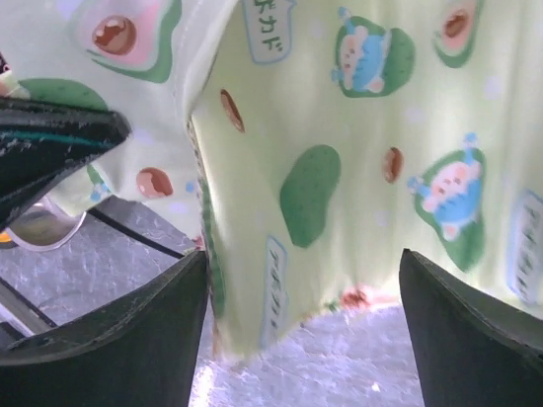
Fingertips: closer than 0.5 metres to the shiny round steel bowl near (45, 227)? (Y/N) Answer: Y
